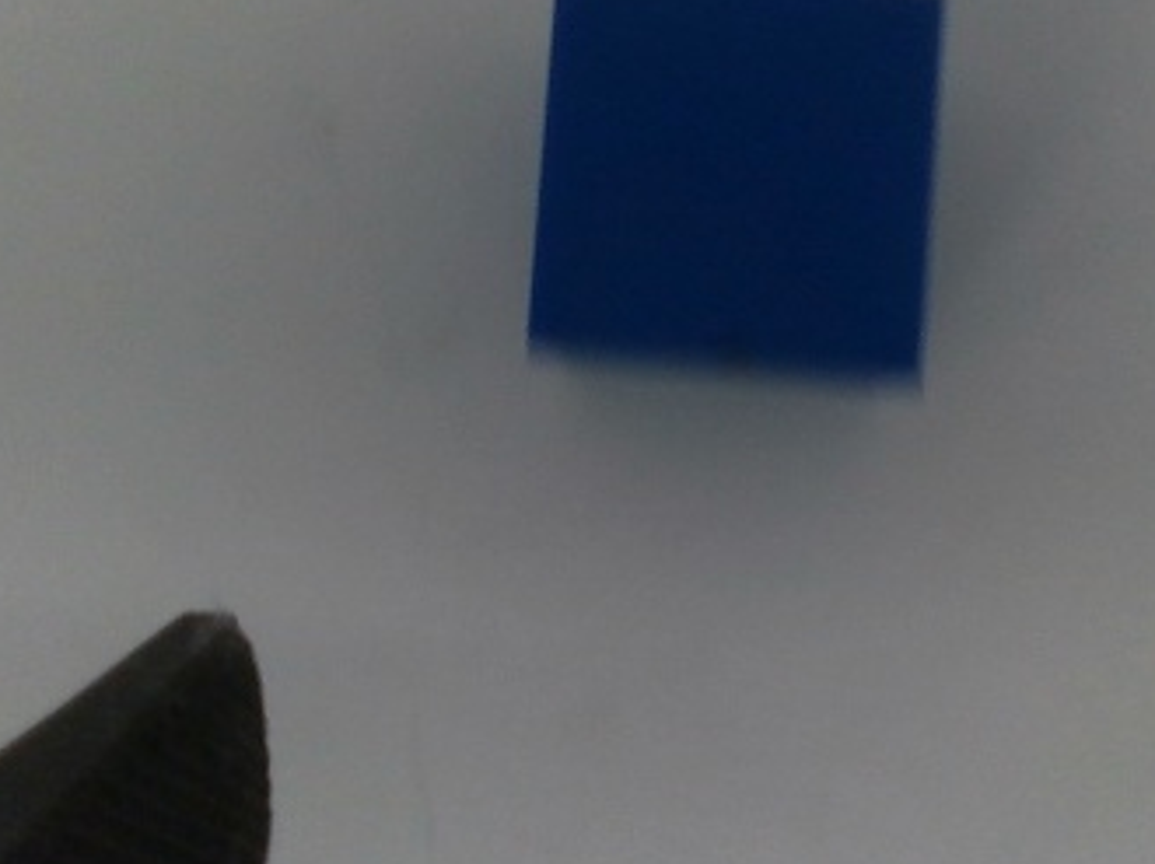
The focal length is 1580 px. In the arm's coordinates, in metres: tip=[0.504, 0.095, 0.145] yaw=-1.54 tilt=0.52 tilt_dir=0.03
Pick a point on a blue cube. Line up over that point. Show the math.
Blue cube: pixel (736, 197)
Where the gripper would land: (702, 658)
Offset right in the picture: about 0.004 m
Offset up in the picture: about 0.059 m
Picture right, in the arm's axes = (cos(yaw), sin(yaw)) = (cos(-1.54), sin(-1.54)) = (0.031, -1.000)
Picture up, in the arm's axes = (-sin(yaw), cos(yaw)) = (1.000, 0.031)
Move = offset right * picture right + offset up * picture up = 0.004 * (0.031, -1.000) + 0.059 * (1.000, 0.031) = (0.059, -0.002) m
New position = tip + move = (0.504, 0.095) + (0.059, -0.002) = (0.563, 0.093) m
Distance to move = sqrt(0.059^2 + (-0.002)^2) = 0.059 m
Lined up before the move (within 0.02 m)? 0.059 >= 0.02, so no
